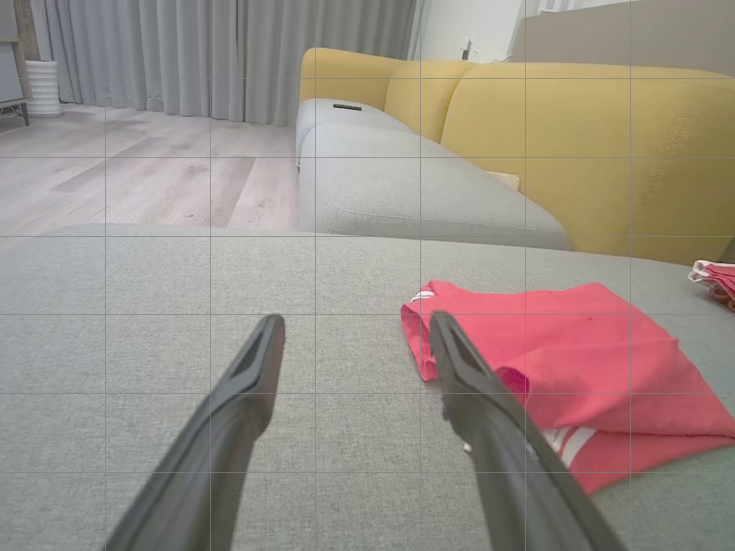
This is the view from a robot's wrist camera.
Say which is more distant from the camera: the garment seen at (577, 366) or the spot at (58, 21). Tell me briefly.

Farther: the spot at (58, 21)

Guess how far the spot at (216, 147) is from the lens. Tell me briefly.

It's about 2.48 meters away.

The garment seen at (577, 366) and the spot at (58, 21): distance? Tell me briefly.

About 4.37 meters apart.

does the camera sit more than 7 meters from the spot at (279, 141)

no

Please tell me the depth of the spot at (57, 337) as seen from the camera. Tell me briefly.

Approximately 0.25 meters.

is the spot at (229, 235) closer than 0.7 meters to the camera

yes

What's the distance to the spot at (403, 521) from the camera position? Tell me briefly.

0.19 meters.

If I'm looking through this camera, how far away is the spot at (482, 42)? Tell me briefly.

Maybe 2.09 meters.

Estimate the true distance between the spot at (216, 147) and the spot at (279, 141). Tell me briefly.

roughly 0.59 meters

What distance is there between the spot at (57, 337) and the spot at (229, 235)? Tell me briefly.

It's about 0.23 meters.

